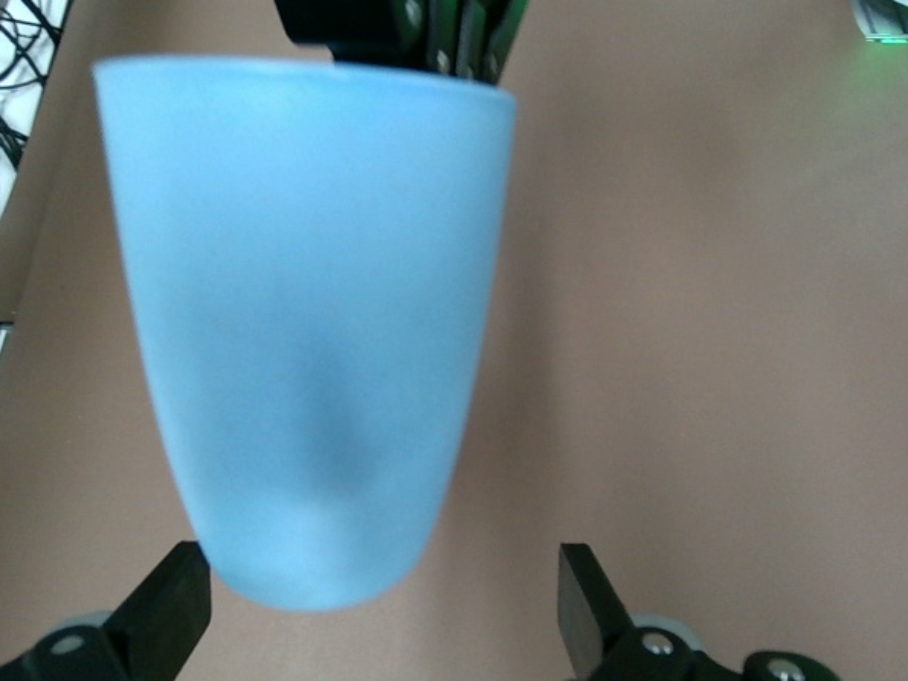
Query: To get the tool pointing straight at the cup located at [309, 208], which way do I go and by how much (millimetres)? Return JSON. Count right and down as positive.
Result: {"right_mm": -12, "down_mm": -90}
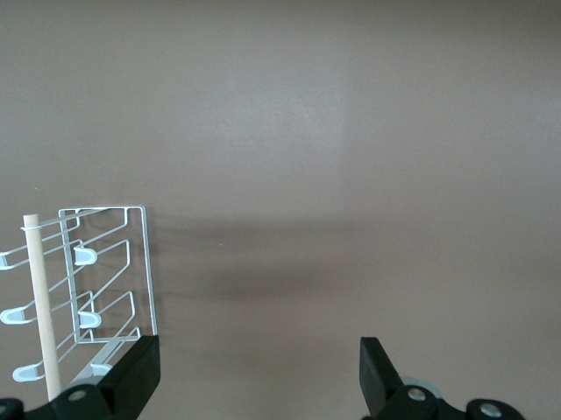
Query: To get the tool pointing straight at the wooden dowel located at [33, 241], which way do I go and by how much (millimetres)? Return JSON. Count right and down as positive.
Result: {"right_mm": -267, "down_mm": -14}
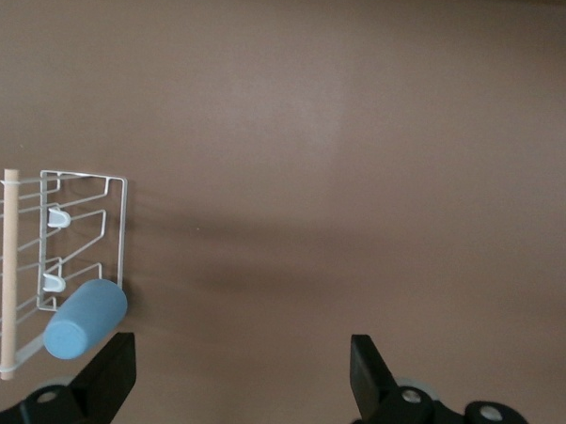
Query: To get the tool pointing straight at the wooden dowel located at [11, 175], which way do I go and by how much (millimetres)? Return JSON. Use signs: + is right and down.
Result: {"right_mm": -273, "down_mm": -71}
